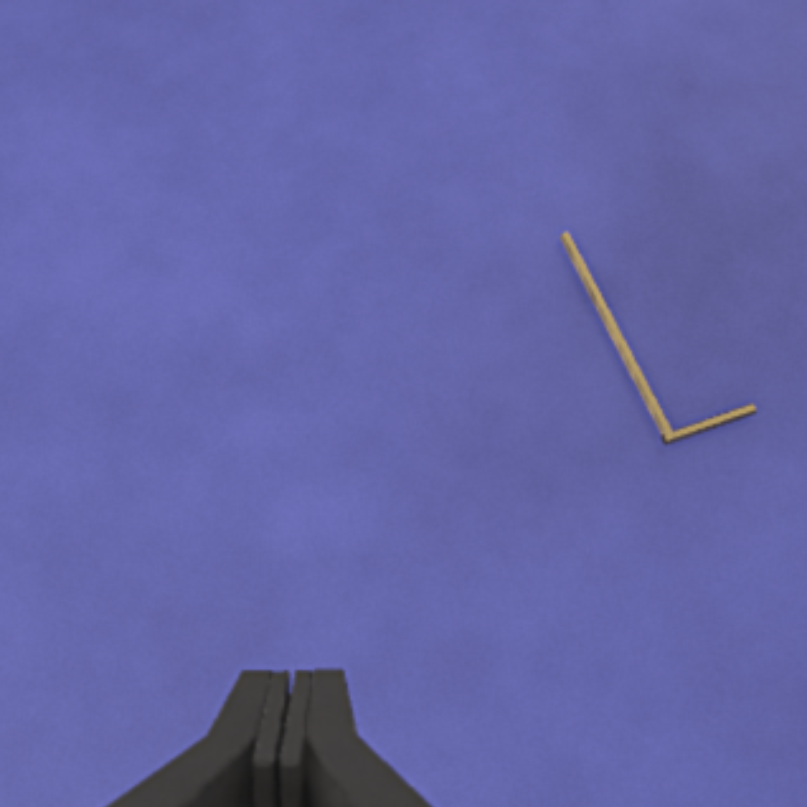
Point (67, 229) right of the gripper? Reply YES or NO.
NO
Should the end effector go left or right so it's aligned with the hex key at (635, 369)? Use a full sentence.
To line up with the hex key at (635, 369), the gripper must shift right.
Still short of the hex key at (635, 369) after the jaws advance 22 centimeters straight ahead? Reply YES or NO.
NO
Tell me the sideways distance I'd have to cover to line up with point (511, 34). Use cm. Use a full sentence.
The left/right gap between the gripper fingers and point (511, 34) measures 5.7 centimeters right.
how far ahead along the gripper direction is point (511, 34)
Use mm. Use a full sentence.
Point (511, 34) lies ahead of the gripper tips, along the gripper axis, by 183 millimeters.
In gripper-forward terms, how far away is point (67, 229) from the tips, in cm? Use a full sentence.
In the pointing direction, the distance still to close between the jaws and point (67, 229) is 15.2 centimeters.
